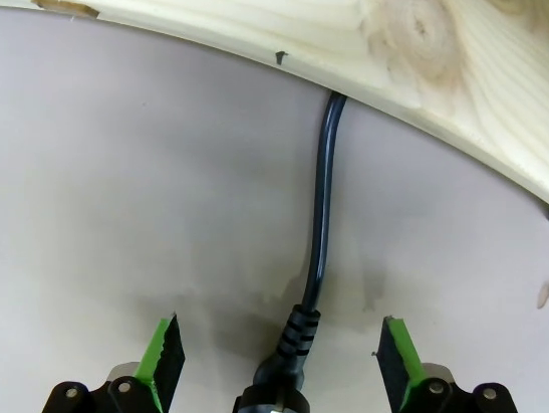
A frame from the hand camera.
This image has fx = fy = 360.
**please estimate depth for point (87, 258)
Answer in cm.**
15.8 centimeters

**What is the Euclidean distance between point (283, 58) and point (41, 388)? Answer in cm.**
23.4 centimeters

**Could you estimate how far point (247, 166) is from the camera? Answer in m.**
0.148 meters

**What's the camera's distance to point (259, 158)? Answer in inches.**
5.8 inches

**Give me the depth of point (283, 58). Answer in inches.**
3.1 inches

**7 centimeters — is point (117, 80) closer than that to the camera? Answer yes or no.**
no

